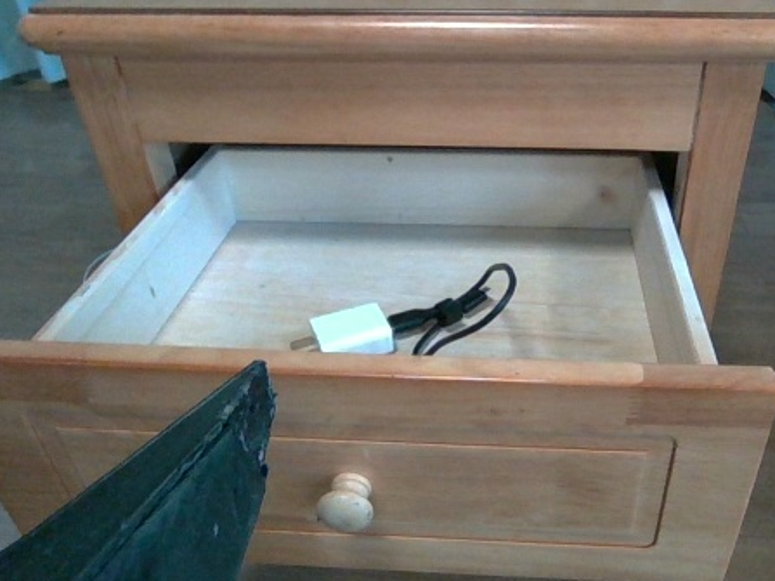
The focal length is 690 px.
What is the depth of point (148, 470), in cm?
7.4
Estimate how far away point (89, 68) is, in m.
0.446
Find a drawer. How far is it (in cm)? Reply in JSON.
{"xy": [579, 441], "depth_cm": 30.1}
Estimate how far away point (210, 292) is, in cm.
50.3
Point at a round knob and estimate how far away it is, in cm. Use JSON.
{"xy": [344, 509], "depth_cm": 30.6}
